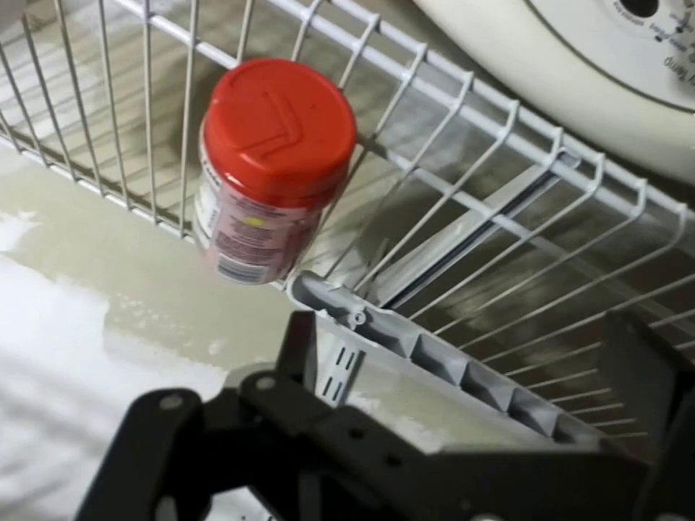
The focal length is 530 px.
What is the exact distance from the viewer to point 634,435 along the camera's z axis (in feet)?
1.539

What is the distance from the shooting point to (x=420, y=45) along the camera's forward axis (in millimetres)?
243

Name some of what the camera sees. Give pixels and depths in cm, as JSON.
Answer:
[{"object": "container", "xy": [271, 174], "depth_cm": 22.0}]

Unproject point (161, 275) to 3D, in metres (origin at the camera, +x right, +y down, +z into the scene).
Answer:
(-0.170, 0.014, 0.490)

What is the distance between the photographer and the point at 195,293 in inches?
19.40

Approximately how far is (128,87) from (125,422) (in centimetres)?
53.0

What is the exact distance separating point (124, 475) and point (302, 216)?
0.557ft

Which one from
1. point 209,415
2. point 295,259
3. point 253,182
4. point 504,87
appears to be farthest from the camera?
point 504,87

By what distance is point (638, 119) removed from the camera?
0.381 metres

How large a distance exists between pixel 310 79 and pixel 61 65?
417 millimetres

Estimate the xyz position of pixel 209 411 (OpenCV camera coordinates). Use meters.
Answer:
(-0.029, 0.032, 0.113)

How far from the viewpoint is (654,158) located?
406 mm

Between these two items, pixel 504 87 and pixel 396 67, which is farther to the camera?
pixel 504 87

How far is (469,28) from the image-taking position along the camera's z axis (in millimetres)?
378

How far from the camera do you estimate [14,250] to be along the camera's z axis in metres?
0.466

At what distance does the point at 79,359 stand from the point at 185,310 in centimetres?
9.3

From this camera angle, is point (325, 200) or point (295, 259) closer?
point (325, 200)

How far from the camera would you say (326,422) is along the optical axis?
0.094 m
